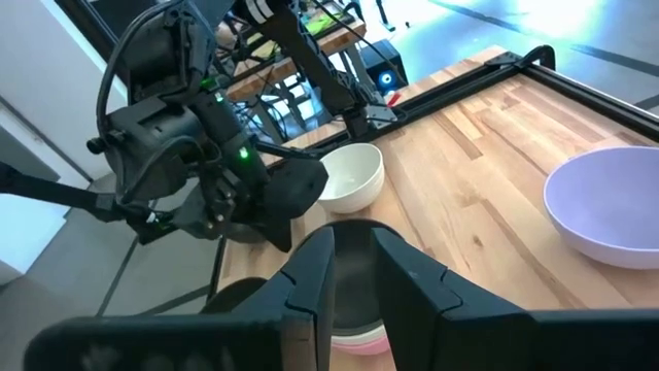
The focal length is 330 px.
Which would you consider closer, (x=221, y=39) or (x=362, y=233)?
(x=362, y=233)

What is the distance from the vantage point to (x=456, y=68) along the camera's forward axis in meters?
0.853

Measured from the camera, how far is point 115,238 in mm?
3178

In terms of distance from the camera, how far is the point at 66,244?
11.729ft

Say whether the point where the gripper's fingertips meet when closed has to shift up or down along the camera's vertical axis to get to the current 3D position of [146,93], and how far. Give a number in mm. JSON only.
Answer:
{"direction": "up", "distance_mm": 101}

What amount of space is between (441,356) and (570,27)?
10.778ft

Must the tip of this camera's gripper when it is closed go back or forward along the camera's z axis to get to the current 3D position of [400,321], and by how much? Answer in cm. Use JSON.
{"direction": "back", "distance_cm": 2.8}

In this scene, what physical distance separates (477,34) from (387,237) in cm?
356.0

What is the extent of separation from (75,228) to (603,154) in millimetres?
4755

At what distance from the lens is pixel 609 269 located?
0.367m

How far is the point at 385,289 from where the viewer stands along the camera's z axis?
9.2cm

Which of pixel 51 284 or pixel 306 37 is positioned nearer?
pixel 306 37

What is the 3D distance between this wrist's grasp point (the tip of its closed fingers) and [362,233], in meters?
0.326

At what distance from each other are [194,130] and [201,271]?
2.153 meters

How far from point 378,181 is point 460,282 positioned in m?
0.508

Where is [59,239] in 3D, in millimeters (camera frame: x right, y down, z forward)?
(-3094, 633, 3798)

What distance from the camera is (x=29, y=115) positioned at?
3718mm

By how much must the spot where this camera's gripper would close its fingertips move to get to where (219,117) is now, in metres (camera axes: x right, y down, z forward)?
(-0.116, -0.083, 0.215)

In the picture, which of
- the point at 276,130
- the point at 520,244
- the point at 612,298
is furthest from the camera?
the point at 276,130

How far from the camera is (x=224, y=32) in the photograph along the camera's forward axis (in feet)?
6.158

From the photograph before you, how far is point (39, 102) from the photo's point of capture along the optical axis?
367.7 centimetres

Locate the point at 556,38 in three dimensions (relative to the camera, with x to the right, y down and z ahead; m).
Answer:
(1.699, -1.086, 2.472)

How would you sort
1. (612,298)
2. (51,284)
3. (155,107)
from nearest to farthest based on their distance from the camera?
(155,107) < (612,298) < (51,284)

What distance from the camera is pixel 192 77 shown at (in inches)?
11.38

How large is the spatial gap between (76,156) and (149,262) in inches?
94.21

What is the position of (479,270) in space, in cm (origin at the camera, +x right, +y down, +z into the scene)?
(19.5, 11.2, 43.2)

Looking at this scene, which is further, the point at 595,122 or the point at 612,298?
the point at 595,122
